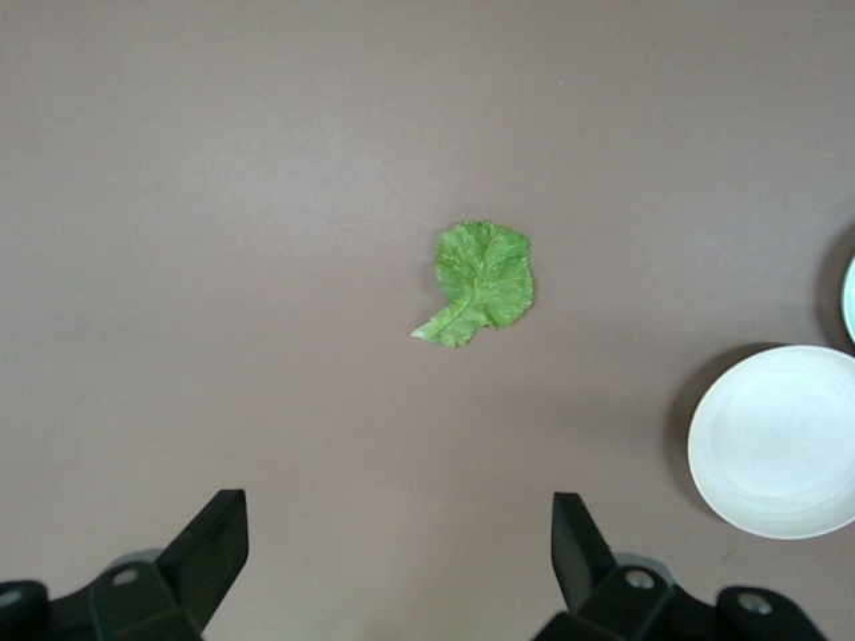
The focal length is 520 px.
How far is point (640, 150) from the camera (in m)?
0.569
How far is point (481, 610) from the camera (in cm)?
65.5
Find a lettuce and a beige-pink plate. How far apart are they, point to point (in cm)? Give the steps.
Lettuce: pixel (477, 283), depth ≈ 59.5 cm
Beige-pink plate: pixel (782, 442), depth ≈ 58.3 cm
Difference across the image ≈ 39.0 cm
Depth difference = 59.5 − 58.3 = 1.2 cm
Distance = √(difference across the image² + depth difference²) = √(39.0² + 1.2²) = 39.0 cm
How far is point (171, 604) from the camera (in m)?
0.093
